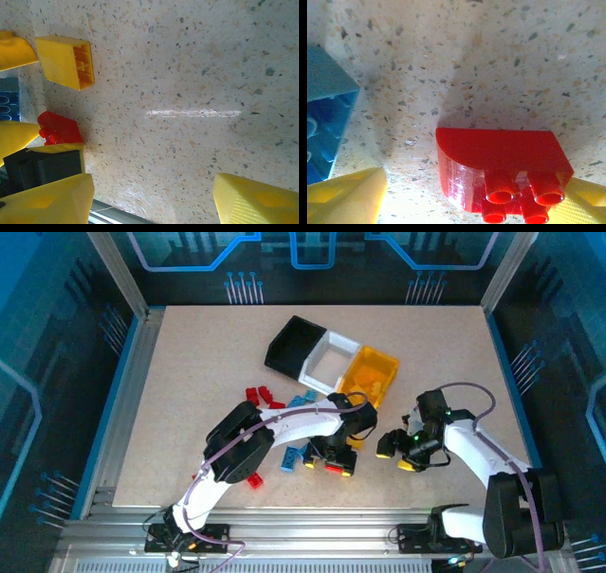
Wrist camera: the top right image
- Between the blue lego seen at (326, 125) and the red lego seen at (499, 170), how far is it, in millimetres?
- ~61 millimetres
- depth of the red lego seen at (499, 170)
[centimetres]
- ~5.8 centimetres
